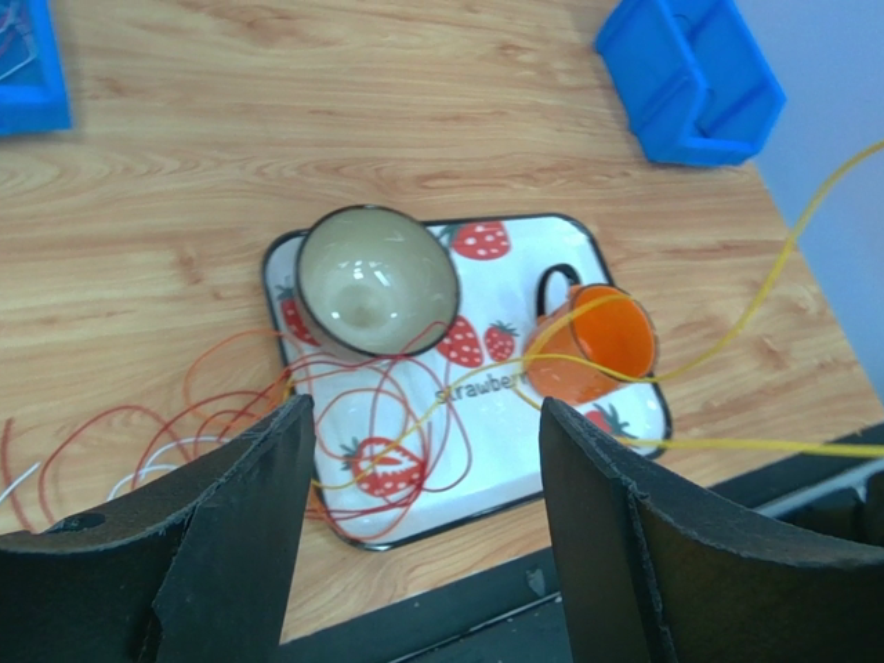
Operator: In the image, to move the orange mug at x=607, y=337 to the tray at x=484, y=466, is the direction down or up?
A) up B) down
Robot: B) down
Operator: To be centred horizontally in the shot, must the orange mug at x=607, y=337 move to the right or to the left?
A) left B) right
Robot: A) left
Operator: gripper right or left of the tray at x=484, y=466?
A) left B) right
Robot: A) left
